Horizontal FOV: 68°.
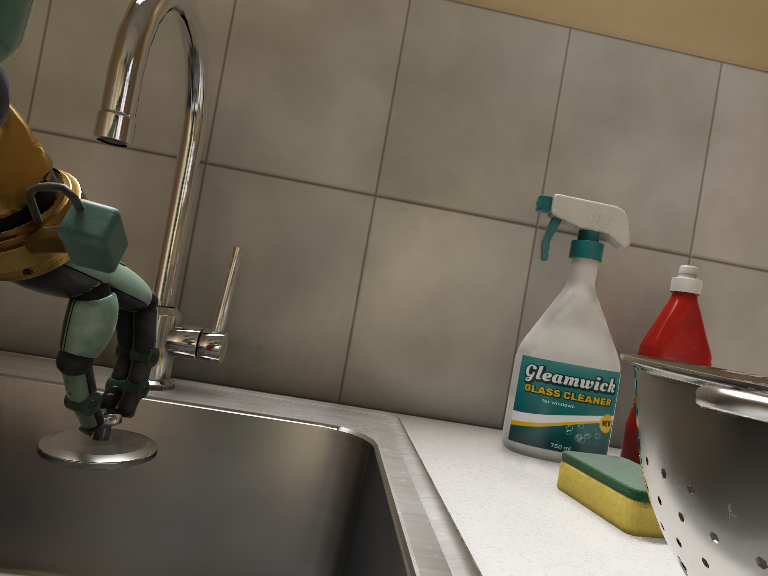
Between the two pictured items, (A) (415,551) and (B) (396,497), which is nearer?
(A) (415,551)

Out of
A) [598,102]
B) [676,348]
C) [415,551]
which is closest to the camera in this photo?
[415,551]

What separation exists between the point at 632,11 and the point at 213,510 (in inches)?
29.34

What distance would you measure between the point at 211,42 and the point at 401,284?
357 mm

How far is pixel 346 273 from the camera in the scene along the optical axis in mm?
673

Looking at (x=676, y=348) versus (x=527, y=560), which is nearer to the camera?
(x=527, y=560)

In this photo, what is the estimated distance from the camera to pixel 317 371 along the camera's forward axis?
670mm

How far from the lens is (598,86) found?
703 millimetres

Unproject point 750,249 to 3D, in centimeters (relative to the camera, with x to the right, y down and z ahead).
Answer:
(46.3, -4.9, 72.0)

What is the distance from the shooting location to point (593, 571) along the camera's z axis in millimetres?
321

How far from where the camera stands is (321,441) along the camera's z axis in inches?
21.62

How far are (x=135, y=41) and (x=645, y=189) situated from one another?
1.932ft

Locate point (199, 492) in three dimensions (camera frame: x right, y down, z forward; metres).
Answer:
(-0.173, 0.192, 0.535)

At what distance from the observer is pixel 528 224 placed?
2.276 feet

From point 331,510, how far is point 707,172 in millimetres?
604

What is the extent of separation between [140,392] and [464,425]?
16.20 inches

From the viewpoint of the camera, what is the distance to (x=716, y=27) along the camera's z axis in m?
0.72

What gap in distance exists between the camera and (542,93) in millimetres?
696

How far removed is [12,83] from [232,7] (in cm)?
26.1

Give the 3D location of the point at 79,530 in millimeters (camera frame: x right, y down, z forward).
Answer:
(-279, 222, 522)

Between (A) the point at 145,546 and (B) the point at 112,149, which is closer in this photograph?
(A) the point at 145,546

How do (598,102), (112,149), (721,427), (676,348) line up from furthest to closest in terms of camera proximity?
(598,102) > (112,149) > (676,348) > (721,427)

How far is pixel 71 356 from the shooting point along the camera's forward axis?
0.31 m
